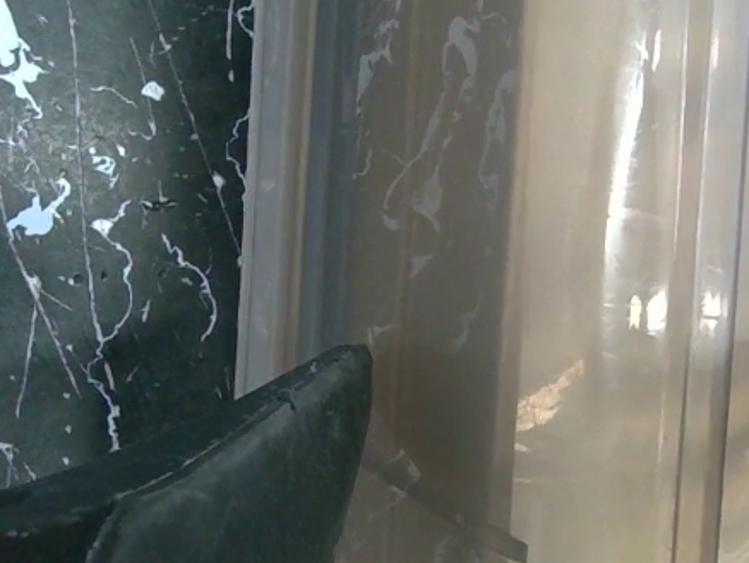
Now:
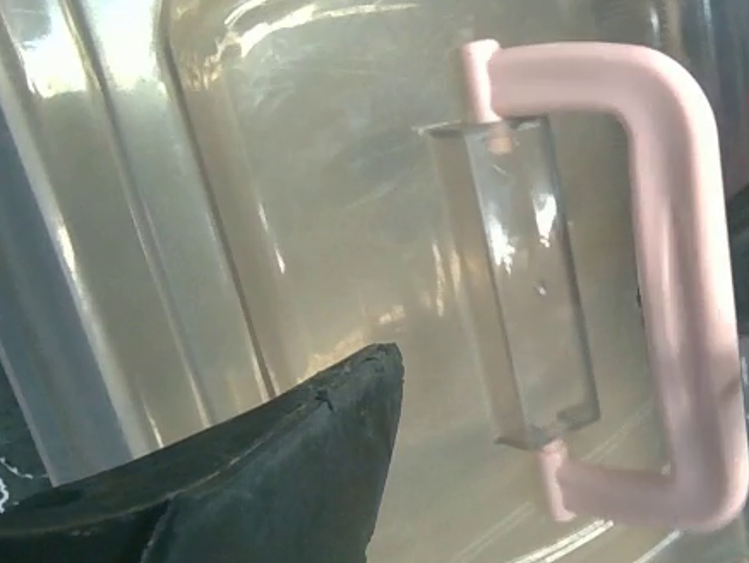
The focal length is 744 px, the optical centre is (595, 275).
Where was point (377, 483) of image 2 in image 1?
on the gripper
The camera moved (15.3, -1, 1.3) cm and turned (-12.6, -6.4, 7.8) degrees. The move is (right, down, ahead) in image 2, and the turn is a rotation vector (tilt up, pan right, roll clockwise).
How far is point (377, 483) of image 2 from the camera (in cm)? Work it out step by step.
In image 1: it moves with the camera, so can't triangulate
Depth by eye ≈ 13.5 cm
